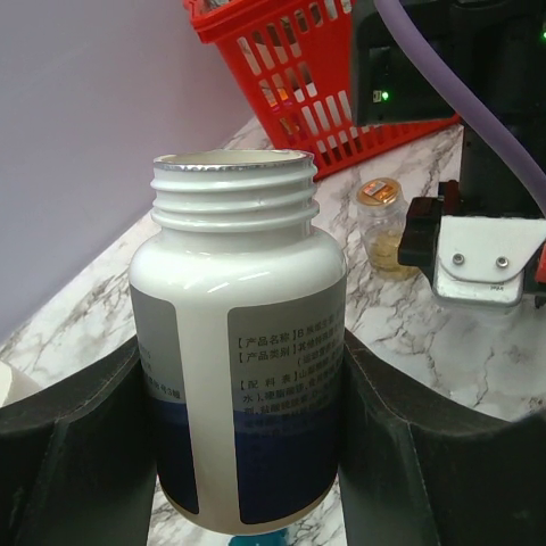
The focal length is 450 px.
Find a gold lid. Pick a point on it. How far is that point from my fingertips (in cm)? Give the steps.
Where the fingertips would meet: pixel (250, 334), depth ≈ 14.9 cm
Gold lid: pixel (381, 192), depth ≈ 38.5 cm
Ahead = object depth - fingertip depth = 38.5 - 14.9 = 23.6 cm
Right of the fingertips ≈ 10.3 cm
Down from the fingertips ≈ -9.3 cm
Total distance = √(ahead² + right² + down²) = √(23.6² + 10.3² + (-9.3)²) = 27.4 cm
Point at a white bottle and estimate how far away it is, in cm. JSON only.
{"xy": [237, 287], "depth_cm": 8.3}
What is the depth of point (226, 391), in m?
0.09
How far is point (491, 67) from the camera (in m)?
0.23
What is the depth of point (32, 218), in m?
0.61
